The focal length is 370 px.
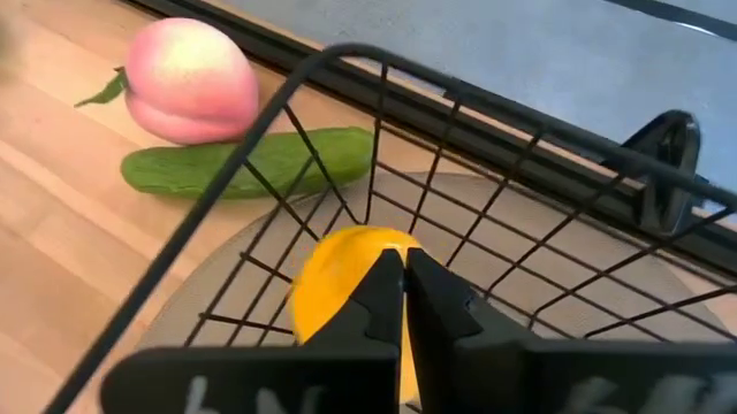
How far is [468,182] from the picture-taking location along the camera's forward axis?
24.0 centimetres

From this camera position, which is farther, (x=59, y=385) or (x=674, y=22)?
(x=674, y=22)

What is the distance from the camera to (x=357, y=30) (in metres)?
1.294

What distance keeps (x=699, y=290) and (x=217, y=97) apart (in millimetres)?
295

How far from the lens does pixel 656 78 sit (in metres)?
1.176

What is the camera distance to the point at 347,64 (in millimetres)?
261

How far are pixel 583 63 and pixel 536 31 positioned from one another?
0.190 m

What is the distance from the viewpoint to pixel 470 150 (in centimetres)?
24.4

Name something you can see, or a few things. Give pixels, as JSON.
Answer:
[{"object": "yellow pear-shaped fruit", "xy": [341, 285]}]

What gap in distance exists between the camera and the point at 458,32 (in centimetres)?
126.9

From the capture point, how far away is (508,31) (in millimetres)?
1262

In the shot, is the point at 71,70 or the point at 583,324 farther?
the point at 71,70

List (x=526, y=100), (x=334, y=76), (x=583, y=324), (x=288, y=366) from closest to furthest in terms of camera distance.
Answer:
1. (x=288, y=366)
2. (x=583, y=324)
3. (x=334, y=76)
4. (x=526, y=100)

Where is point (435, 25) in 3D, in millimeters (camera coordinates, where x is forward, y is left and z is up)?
(1283, -240, 622)

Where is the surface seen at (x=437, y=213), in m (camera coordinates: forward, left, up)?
(0.234, -0.044, -0.004)

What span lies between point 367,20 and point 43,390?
1.344 m

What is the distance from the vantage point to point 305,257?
230 mm

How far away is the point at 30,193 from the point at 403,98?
0.889ft
